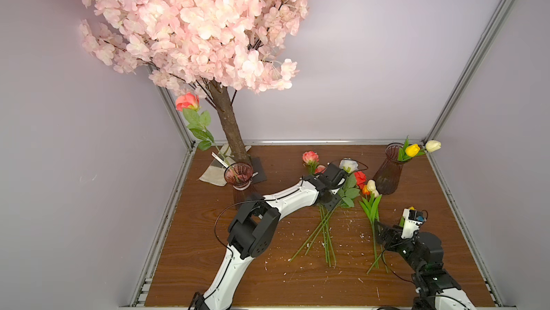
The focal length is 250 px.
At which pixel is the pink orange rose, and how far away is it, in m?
(197, 121), 0.787 m
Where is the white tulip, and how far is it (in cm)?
(432, 145), 82.1 cm
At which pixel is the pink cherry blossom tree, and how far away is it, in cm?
(217, 46), 52.5 cm
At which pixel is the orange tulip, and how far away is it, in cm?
(365, 189), 101.6 cm
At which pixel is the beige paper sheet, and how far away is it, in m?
(213, 173), 1.120 m
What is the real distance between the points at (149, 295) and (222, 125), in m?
0.607
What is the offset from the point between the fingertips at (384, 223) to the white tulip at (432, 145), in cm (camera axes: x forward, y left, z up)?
-3.7, -14.4, 26.2
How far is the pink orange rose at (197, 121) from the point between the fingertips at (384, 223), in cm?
69.9
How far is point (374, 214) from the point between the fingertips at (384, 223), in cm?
9.7
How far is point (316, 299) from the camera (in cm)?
79.7
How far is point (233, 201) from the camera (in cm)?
95.0
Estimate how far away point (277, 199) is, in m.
0.614
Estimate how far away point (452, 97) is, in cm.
103.6
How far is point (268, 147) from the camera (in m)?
1.242
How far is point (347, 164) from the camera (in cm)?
106.6
